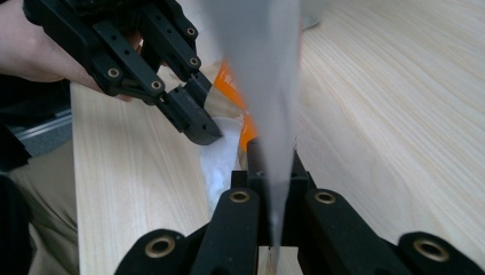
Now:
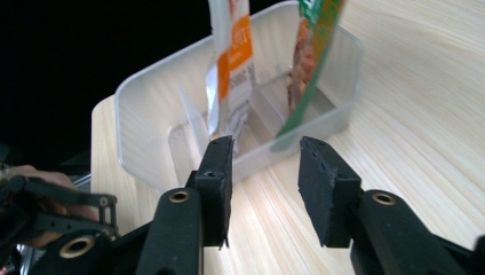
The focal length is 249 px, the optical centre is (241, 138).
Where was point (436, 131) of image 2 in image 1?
[387, 29]
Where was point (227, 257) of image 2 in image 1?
hidden
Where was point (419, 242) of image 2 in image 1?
on the gripper
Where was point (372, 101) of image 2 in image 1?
[340, 10]
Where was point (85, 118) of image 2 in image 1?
hidden
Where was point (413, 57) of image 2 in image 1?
out of view
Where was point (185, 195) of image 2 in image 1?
on the gripper
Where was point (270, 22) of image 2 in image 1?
out of view
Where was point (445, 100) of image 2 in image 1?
[395, 11]
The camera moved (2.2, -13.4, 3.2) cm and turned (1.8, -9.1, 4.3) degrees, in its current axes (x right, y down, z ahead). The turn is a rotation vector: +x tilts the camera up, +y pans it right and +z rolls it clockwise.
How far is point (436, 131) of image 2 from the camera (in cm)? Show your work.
In image 1: (387, 29)
Lens distortion: small
With the camera's turn undone = (387, 29) rotated by (-1.8, 9.1, -4.3) degrees = (434, 13)
Disparity in y = 13 − 131 = -118 px
Pixels from centre = 13 − 138 = -125 px
Depth = (focal length × move down − pixels from centre × move ahead) / disparity = (249 × (-13.4) − (-125) × 3.2) / (-118) = (-3336.6 − (-400)) / (-118) = -2936.6 / (-118) = 24.9 cm
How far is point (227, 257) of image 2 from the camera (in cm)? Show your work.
In image 1: hidden, so can't triangulate
Estimated depth ≈ 23.5 cm
